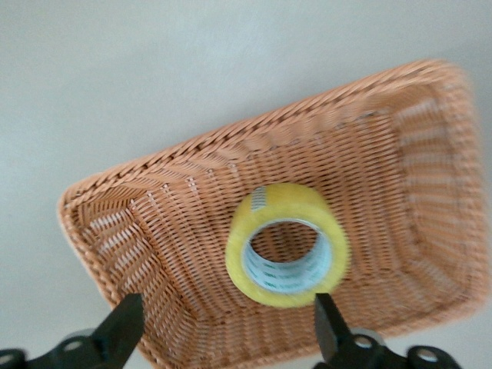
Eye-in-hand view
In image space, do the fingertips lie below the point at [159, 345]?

No

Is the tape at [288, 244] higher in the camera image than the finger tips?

Yes

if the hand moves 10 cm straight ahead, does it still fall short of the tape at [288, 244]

Yes

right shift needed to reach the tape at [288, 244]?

Yes

